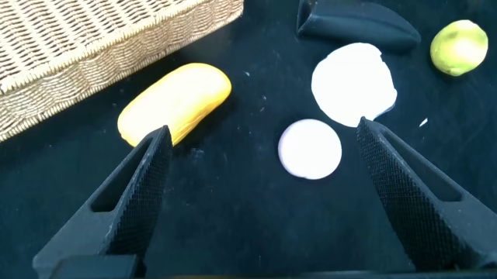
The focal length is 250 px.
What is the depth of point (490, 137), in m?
0.38
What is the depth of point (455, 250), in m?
0.07
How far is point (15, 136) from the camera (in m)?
0.24
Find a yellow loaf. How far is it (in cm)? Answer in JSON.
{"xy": [180, 99], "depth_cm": 23.7}
